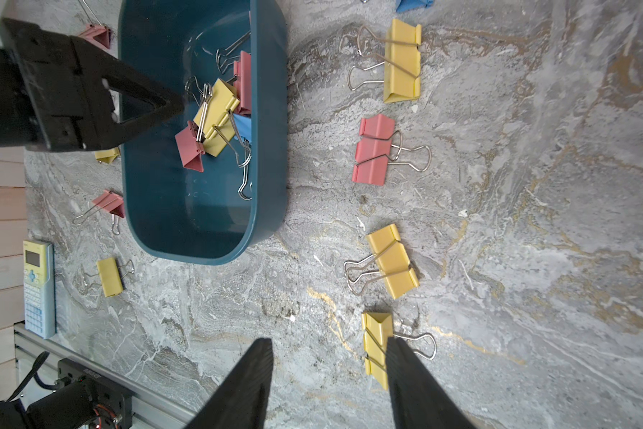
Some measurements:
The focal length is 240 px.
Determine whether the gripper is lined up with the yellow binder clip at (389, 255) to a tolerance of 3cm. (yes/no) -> No
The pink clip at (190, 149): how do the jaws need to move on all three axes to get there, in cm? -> Left 15.5cm; up 2.8cm; forward 20.1cm
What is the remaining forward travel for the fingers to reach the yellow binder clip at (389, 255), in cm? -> Approx. 9.7cm
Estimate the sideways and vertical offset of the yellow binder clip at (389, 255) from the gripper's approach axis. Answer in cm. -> Right 4.5cm; down 2.7cm
